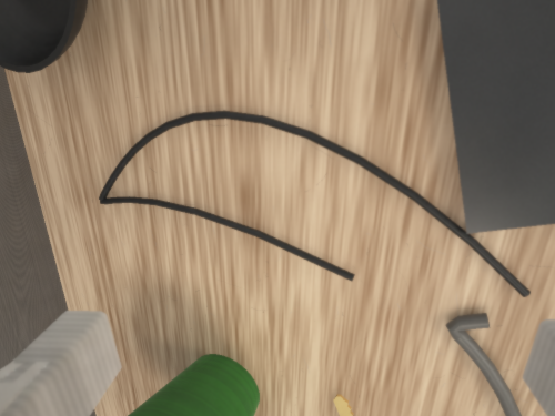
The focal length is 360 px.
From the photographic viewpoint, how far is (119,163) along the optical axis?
0.707 ft

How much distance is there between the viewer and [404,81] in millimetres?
146

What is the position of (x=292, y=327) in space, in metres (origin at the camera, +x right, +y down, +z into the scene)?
(0.009, 0.070, 0.206)

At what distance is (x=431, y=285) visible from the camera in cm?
16.4

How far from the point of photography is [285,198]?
0.599 ft

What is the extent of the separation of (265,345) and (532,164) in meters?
0.17

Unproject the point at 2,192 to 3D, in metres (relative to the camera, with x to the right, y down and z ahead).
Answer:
(-0.400, -0.020, 0.568)

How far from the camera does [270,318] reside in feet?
0.69

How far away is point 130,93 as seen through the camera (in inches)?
7.97

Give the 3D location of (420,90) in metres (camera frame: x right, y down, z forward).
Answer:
(0.056, -0.046, 0.144)

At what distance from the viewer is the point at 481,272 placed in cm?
15.3

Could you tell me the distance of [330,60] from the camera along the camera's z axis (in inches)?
6.13

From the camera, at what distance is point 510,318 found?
0.504 ft
